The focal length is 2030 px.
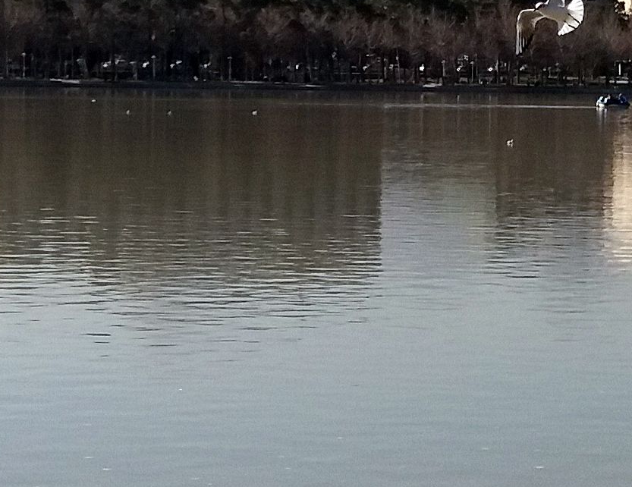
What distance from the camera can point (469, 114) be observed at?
69.3 meters

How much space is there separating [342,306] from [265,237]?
17.6ft

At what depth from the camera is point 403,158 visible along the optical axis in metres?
38.6

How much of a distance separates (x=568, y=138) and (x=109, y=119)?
1301 cm

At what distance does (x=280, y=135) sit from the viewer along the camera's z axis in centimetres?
4649

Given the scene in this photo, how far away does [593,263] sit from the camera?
19.5m

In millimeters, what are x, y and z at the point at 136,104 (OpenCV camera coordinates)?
(-6327, -4900, 71651)

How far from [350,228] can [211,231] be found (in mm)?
1826

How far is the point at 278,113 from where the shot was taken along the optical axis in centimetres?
6397

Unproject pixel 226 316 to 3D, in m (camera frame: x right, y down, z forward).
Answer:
(-0.67, 0.55, 15.19)

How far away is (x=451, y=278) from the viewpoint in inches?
717

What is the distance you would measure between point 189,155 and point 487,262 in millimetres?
17735

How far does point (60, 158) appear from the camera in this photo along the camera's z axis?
35.4 metres

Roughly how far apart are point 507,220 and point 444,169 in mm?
10708

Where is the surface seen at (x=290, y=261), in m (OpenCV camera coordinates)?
(-0.24, 0.17, 19.14)

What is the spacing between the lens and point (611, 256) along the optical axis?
20.3 m

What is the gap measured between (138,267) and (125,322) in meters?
3.50

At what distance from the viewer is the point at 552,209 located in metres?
26.2
